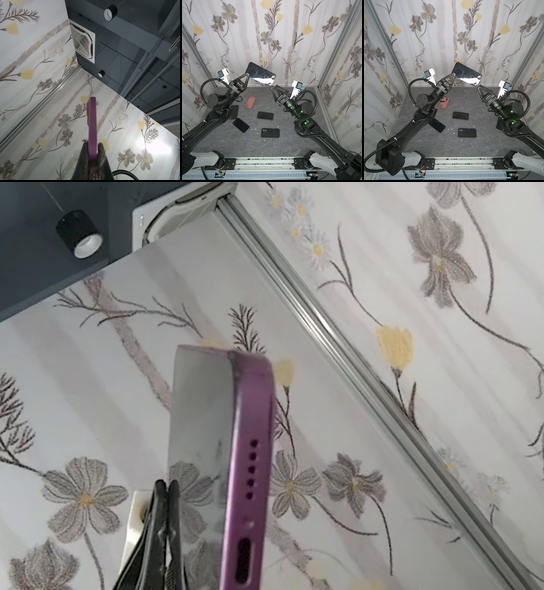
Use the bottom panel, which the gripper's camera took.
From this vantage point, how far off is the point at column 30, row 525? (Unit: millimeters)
~722 millimeters
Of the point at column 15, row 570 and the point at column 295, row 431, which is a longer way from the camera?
The point at column 295, row 431
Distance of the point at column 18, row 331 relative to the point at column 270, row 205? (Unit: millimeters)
~423 millimeters
